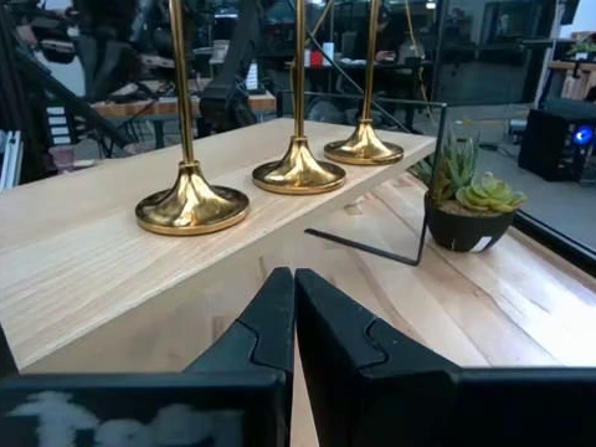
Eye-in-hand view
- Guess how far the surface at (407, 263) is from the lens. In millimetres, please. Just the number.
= 484
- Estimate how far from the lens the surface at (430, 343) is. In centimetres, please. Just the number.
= 35.9
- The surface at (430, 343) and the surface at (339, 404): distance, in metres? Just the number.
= 0.317
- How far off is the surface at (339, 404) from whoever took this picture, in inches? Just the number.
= 2.7
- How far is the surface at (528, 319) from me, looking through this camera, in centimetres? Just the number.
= 39.2
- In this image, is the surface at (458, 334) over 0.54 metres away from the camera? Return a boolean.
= false
